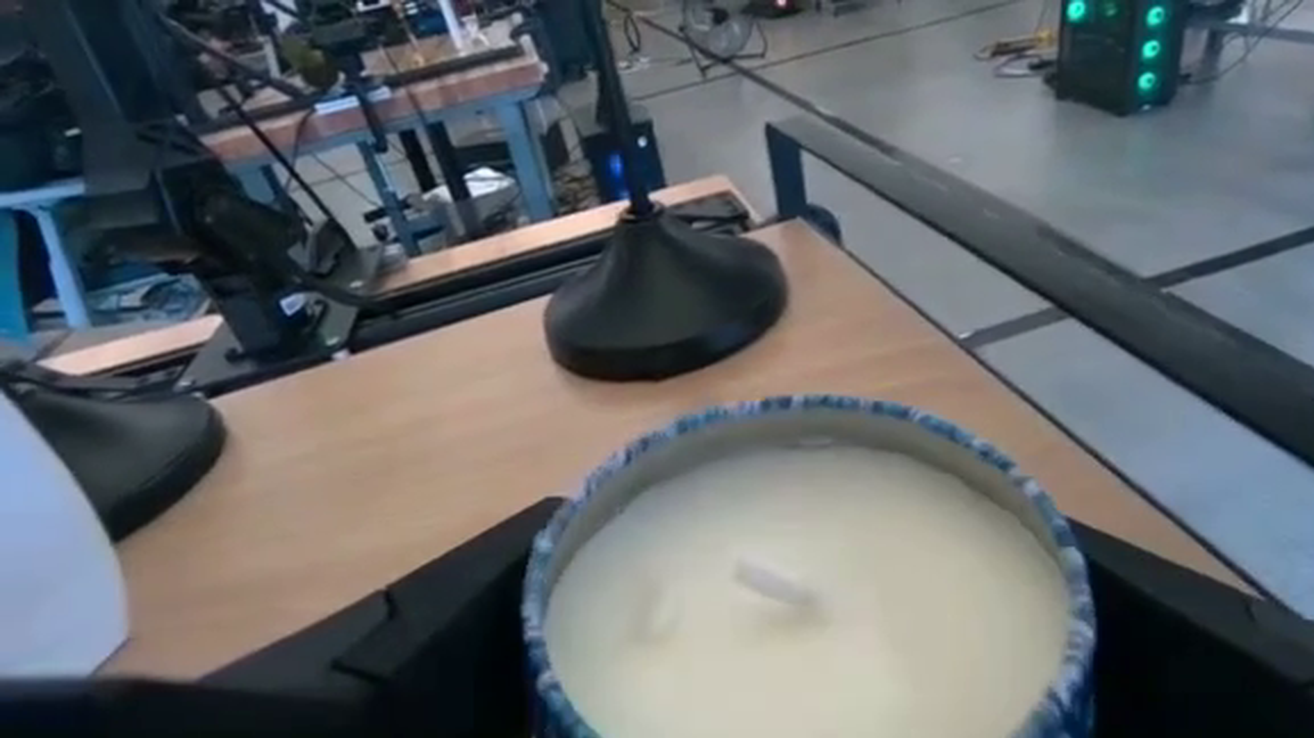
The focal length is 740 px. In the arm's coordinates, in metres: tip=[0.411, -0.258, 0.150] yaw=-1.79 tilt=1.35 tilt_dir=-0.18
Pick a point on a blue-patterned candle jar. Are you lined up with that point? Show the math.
Blue-patterned candle jar: pixel (809, 602)
Going straight down, the gripper lands at: (797, 533)
Gap right in the picture ≈ 0.002 m
Gap up in the picture ≈ -0.025 m
Picture right, in the arm's axes = (cos(yaw), sin(yaw)) = (cos(-1.79), sin(-1.79)) = (-0.217, -0.976)
Picture up, in the arm's axes = (-sin(yaw), cos(yaw)) = (0.976, -0.217)
Move = gap right × picture right + gap up × picture up = 0.002 × (-0.217, -0.976) + (-0.025) × (0.976, -0.217) = (-0.025, 0.003) m
New position = tip + move = (0.411, -0.258) + (-0.025, 0.003) = (0.386, -0.255) m
Distance to move = √((-0.025)² + 0.003²) = 0.025 m
Lined up (within 0.02 m)? 0.025 ≥ 0.02, so no
